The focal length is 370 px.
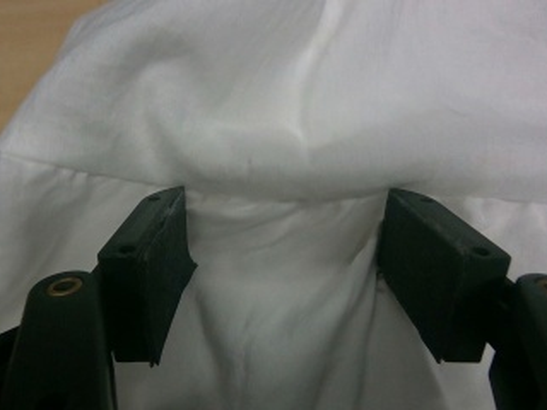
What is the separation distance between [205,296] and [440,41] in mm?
142

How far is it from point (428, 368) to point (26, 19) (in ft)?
0.648

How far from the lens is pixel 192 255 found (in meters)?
0.098

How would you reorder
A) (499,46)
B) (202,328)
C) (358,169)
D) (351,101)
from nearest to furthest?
1. (202,328)
2. (358,169)
3. (351,101)
4. (499,46)

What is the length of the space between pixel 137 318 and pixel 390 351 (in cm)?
5.9

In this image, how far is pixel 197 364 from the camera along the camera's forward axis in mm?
87

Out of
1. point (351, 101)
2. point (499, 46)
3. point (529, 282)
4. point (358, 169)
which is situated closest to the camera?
point (529, 282)

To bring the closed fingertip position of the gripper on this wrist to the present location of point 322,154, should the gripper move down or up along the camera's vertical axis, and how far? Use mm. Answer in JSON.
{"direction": "up", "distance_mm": 23}

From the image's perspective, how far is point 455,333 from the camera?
0.074 meters

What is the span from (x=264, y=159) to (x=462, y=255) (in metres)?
0.059

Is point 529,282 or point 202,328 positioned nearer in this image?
point 529,282

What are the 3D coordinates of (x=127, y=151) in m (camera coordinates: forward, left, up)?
(0.115, 0.047, 0.017)

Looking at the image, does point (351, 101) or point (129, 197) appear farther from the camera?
point (351, 101)

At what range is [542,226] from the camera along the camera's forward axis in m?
0.106

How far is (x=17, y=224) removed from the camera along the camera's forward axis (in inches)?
3.75

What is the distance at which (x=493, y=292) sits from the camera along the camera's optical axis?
7.1 cm

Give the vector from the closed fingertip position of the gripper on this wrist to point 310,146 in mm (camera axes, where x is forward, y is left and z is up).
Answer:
(2, -9, 26)

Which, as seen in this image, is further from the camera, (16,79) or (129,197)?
(16,79)

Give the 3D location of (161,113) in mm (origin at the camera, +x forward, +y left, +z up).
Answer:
(124, 38, 31)

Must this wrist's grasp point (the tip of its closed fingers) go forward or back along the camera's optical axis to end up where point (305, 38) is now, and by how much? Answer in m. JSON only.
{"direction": "forward", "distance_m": 0.038}

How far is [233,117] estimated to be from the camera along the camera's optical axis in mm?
124

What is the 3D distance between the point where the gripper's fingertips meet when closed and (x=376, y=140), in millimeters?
40

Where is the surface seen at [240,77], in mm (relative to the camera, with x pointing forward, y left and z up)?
(138, 13, 48)

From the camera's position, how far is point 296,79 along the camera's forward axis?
13.8 cm

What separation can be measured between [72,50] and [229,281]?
0.365ft

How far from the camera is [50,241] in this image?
0.316ft

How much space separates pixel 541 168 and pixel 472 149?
20 mm
